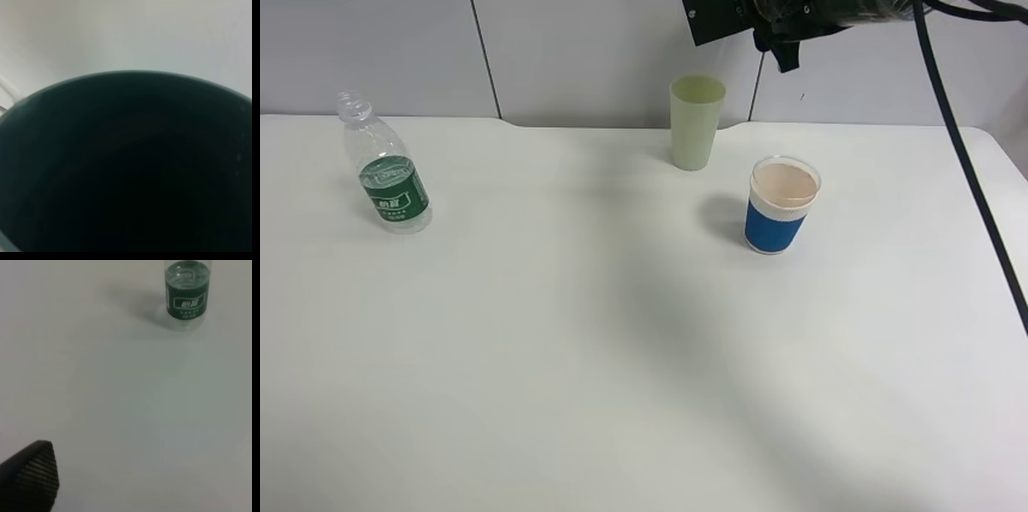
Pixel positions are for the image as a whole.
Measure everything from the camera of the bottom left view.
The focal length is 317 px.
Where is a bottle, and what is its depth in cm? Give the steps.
Pixel: (188, 292)
Edge pixels: (166, 295), (208, 295)
Size in the image = 208 - 166 = 42 px
Actual size ≈ 5.7 cm
Depth = focal length · actual size / size in the image = 317 · 5.7 / 42 = 43.0 cm
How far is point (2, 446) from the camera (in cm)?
35.4
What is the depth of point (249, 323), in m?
0.478
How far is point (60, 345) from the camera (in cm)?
45.3
